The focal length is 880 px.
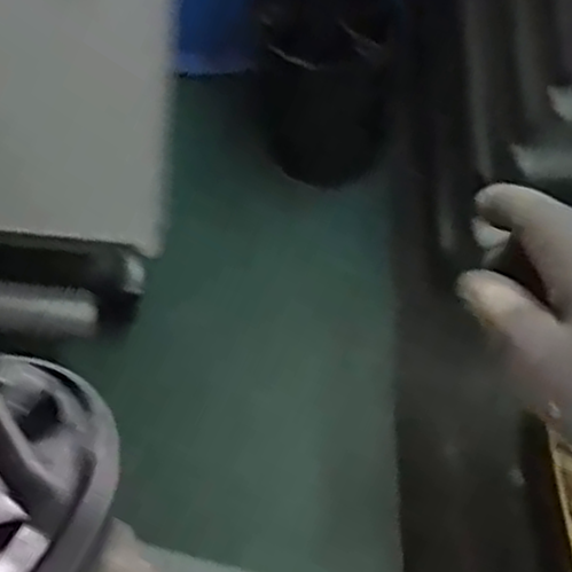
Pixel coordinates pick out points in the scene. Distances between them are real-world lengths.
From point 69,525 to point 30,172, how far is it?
1.229 feet

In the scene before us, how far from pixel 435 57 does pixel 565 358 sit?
37.1cm

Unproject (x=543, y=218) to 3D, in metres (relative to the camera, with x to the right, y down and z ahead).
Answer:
(0.112, -0.029, 0.382)

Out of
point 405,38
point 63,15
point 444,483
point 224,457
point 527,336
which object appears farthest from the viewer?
point 405,38

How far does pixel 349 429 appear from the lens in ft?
1.99

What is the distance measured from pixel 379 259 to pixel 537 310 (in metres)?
0.29

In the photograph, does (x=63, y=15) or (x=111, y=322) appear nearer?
(x=63, y=15)

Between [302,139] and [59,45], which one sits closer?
[59,45]

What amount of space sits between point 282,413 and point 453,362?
128 mm

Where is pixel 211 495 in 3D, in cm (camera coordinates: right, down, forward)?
(-5.1, 14.5, 60.1)

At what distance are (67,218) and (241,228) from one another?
7.82 inches

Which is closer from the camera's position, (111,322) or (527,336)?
(527,336)

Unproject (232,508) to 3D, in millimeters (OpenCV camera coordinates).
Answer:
(-37, 152, 594)

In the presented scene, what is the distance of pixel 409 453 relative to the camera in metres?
0.57

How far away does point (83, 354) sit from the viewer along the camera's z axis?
581mm

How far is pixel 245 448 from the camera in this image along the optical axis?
619 millimetres

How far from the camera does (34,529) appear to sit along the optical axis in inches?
6.49

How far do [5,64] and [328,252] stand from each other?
0.28 m

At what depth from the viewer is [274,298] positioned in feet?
2.19

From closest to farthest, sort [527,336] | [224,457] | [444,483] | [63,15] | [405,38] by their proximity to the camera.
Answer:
[527,336]
[63,15]
[444,483]
[224,457]
[405,38]

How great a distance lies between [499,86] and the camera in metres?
0.59

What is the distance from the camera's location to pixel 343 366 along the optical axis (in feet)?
2.06

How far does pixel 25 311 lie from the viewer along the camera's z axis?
41.0cm
